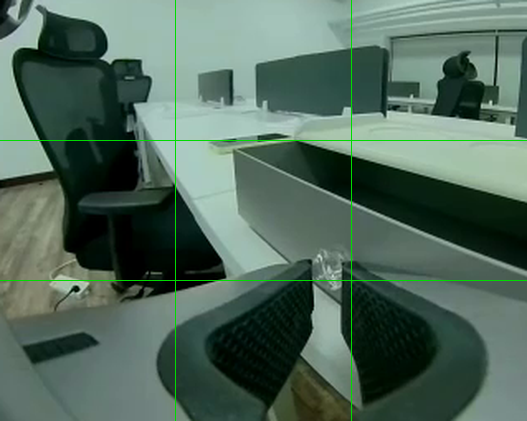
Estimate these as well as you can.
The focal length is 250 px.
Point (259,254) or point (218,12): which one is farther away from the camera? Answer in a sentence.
Of point (259,254) and point (218,12), the more distant from the viewpoint is point (218,12).

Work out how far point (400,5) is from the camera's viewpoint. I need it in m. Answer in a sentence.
The photo places point (400,5) at a depth of 2.20 meters.

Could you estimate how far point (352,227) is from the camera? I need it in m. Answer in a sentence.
In this image, the depth of point (352,227) is roughly 0.11 meters.

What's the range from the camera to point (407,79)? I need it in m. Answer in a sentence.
Relative to the camera, point (407,79) sits at a depth of 3.24 meters.

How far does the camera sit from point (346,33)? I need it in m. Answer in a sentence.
Point (346,33) lies at roughly 3.55 meters from the camera.

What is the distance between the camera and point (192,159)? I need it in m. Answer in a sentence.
Looking through the camera, point (192,159) is about 0.42 meters away.

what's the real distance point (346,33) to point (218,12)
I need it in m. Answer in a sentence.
The segment joining point (346,33) and point (218,12) has a length of 2.41 meters.

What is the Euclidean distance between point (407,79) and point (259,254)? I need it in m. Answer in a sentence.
The distance from point (407,79) to point (259,254) is 4.39 meters.

